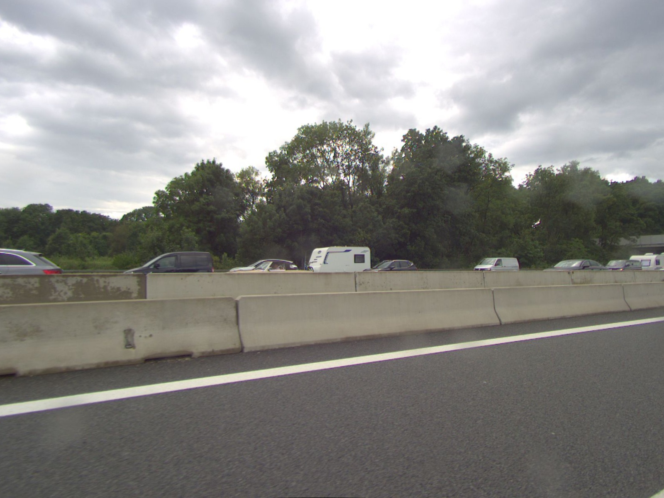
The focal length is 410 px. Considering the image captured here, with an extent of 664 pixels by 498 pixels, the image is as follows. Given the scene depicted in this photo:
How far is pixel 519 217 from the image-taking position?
76350 millimetres

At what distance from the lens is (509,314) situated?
31.0 ft

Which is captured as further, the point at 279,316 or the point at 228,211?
the point at 228,211

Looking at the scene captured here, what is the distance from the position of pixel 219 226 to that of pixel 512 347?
160ft

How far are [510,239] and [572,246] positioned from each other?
10285 mm

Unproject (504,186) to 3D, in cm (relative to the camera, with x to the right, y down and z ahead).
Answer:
(2830, -978, 6766)

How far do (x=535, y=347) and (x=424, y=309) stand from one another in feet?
7.17

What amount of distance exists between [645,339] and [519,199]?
76679 mm

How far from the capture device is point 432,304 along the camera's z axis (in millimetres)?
8394

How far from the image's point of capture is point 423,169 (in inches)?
2131

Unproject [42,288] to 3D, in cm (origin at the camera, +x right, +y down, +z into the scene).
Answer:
(-607, 80, 843)

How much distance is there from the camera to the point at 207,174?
50966mm

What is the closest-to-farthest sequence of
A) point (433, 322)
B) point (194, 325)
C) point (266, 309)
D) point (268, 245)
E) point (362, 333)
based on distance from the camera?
point (194, 325), point (266, 309), point (362, 333), point (433, 322), point (268, 245)

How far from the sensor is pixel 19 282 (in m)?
8.25

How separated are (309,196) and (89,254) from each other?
44887 mm

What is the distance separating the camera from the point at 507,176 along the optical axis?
68.2m

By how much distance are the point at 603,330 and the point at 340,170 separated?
64.5 m

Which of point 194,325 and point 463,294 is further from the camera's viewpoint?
point 463,294

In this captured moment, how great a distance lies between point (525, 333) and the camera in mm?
7784

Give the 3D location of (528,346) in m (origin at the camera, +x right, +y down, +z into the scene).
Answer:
(3.18, 1.52, 6.70)

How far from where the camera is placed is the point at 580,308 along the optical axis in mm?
11033

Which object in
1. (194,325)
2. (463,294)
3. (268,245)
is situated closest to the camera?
(194,325)

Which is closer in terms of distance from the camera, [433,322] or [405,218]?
[433,322]
